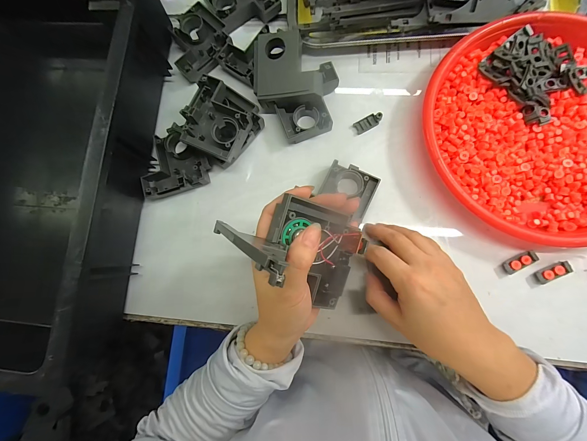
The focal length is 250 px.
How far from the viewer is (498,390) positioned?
0.633 ft

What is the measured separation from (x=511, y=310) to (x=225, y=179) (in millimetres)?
351

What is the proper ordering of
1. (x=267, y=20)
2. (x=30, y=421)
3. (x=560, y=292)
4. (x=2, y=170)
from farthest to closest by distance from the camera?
(x=30, y=421) → (x=2, y=170) → (x=267, y=20) → (x=560, y=292)

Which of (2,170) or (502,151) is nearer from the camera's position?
(502,151)

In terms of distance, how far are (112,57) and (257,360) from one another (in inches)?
12.27

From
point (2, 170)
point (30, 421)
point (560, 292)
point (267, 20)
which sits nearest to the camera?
point (560, 292)

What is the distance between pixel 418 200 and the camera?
29.7cm

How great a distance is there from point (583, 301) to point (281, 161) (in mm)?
358

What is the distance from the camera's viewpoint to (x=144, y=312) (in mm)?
305

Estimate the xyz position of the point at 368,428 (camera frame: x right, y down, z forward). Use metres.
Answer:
(0.054, 0.149, 0.182)

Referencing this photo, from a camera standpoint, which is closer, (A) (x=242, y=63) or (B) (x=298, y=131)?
(B) (x=298, y=131)

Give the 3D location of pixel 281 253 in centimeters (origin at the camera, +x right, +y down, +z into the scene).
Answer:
(-0.8, 2.1, 16.7)

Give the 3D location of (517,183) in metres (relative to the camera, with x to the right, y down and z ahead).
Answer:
(0.244, -0.040, 0.278)

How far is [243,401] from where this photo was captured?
238 mm

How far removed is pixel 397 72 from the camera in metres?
0.322

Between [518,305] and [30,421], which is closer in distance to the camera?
[518,305]

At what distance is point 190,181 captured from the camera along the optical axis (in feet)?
1.018

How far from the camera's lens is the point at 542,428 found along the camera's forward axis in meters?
0.197

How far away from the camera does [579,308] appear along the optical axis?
26.6 cm

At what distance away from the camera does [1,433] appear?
0.529 m

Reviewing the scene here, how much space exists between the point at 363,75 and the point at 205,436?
1.416 feet

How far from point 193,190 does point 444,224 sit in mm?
299

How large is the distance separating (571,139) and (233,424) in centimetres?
45.4
